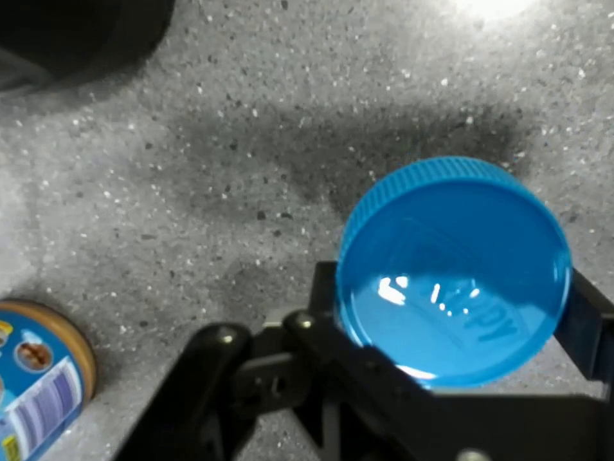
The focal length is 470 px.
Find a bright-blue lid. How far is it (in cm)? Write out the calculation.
Pixel: (456, 259)
Opposite edges: (354, 209), (553, 332)
Size in pixels = sqrt((553 - 354)^2 + (332 - 209)^2) = 234 px
Actual size: about 7.3 cm
Distance = focal length * actual size / size in pixels = 470 * 7.3 / 234 = 14.7 cm
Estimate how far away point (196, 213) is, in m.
0.214
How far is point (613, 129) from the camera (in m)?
0.188
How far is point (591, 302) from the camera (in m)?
0.131
